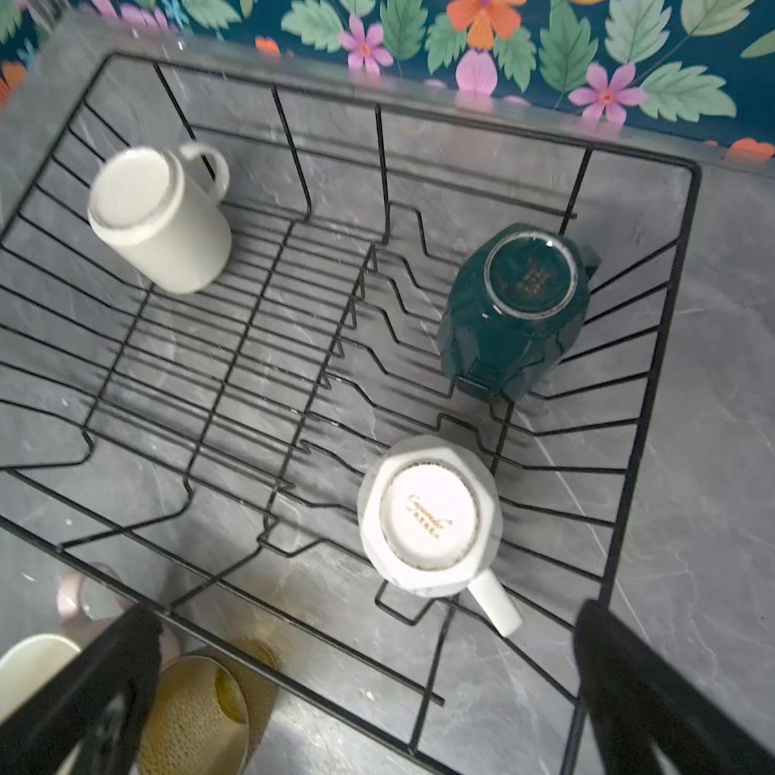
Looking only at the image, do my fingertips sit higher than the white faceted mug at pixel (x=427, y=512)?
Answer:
No.
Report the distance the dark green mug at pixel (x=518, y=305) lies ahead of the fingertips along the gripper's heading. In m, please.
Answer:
0.151 m.
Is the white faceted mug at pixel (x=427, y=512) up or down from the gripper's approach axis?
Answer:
Down.
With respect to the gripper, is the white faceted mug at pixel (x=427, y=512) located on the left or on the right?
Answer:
Right.
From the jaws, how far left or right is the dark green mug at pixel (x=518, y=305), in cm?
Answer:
8.2 cm right.
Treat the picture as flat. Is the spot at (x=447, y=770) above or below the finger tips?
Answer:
Below.
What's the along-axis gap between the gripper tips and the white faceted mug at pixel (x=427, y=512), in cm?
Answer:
9.3 cm.
